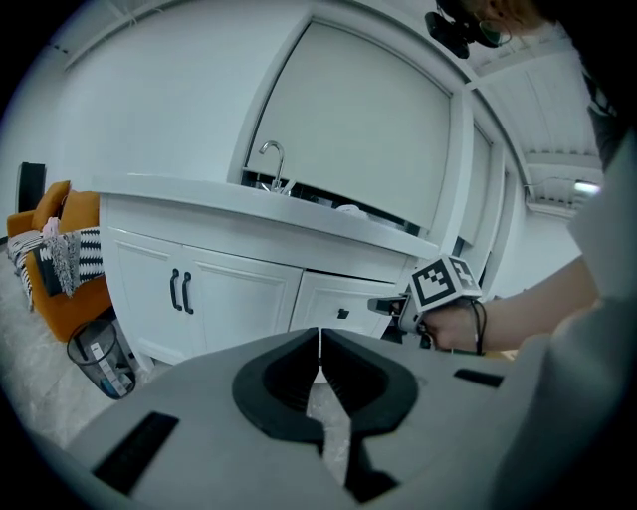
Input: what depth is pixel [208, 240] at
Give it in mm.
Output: 291 millimetres
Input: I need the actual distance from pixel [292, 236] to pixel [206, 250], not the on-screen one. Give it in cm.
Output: 20.1 centimetres
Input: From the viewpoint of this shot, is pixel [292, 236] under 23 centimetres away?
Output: No
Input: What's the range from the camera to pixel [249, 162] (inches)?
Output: 31.7 inches
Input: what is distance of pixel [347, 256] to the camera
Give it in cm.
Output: 37.2 centimetres
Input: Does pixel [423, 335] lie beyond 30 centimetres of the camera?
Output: No
